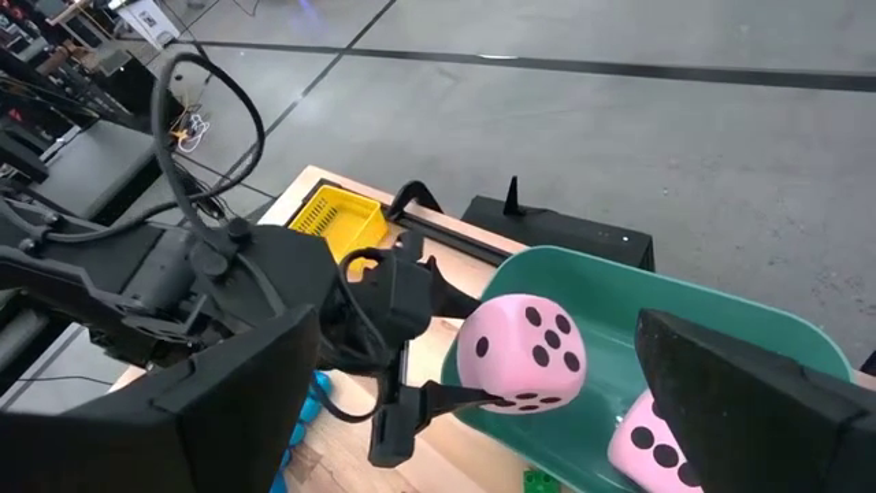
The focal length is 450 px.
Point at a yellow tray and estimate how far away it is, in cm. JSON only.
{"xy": [338, 217], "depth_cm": 78.3}
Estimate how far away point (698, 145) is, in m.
1.625
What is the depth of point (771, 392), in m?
0.069
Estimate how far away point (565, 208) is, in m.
1.702
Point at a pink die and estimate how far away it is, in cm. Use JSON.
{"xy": [522, 360], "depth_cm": 33.8}
